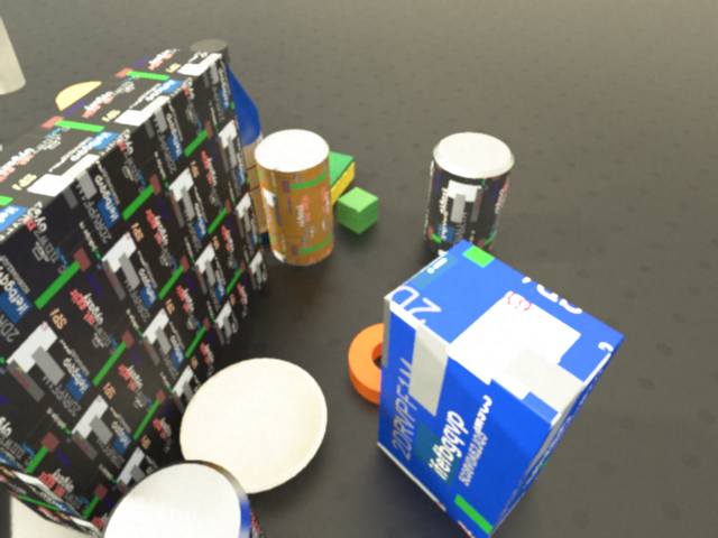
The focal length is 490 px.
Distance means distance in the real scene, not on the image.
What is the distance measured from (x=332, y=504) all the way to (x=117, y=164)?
25.7cm

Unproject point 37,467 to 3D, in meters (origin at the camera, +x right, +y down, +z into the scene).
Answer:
(-0.160, 0.099, 0.242)

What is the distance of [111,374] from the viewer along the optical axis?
0.931 ft

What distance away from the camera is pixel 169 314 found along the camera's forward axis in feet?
1.087

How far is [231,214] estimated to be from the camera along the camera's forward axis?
1.283 ft

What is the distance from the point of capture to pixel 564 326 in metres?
0.233

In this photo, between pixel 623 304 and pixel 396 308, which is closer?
pixel 396 308

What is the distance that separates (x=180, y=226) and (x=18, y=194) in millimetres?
107

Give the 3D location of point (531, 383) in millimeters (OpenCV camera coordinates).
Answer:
(75, 50, 211)

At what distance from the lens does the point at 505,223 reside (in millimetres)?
547

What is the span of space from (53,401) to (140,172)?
12.9cm

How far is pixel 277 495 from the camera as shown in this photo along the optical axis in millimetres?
340

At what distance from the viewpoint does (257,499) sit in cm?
33.9

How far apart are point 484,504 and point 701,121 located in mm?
696

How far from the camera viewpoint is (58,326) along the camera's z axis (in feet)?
0.781

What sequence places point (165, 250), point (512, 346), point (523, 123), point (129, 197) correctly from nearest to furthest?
point (512, 346)
point (129, 197)
point (165, 250)
point (523, 123)

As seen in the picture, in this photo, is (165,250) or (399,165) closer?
(165,250)
